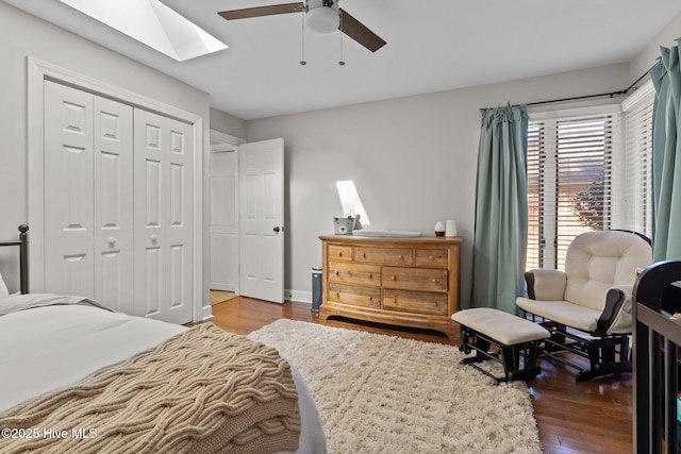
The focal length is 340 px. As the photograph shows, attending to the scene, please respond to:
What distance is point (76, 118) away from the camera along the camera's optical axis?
2559 mm

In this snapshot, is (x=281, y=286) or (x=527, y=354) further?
(x=281, y=286)

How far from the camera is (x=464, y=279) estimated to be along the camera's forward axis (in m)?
3.67

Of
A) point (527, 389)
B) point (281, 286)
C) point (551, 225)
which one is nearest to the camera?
point (527, 389)

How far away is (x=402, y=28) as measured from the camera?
2.47 metres

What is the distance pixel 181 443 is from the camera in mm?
730

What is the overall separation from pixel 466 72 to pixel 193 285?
3487 millimetres

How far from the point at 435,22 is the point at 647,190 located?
2158mm

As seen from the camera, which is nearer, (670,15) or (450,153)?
(670,15)

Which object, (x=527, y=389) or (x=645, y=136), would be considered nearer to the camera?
(x=527, y=389)

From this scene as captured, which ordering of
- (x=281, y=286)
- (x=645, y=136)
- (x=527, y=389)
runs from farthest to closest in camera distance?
(x=281, y=286)
(x=645, y=136)
(x=527, y=389)

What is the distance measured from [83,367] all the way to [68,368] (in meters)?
0.04

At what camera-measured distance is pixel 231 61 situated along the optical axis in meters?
2.98

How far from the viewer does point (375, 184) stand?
13.4 ft

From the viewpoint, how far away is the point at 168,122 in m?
3.30

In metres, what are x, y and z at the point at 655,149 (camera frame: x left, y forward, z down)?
(-2.12, 2.27, -0.52)

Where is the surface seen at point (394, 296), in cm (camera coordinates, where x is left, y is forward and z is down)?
(-54, 341, 70)

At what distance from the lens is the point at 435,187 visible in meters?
3.79

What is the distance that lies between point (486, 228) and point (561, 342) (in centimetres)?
120

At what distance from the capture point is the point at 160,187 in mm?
3223

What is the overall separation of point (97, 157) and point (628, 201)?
4.54 metres

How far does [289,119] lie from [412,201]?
6.65ft

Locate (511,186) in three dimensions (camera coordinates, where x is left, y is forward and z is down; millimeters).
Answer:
(-1656, 3279, -392)
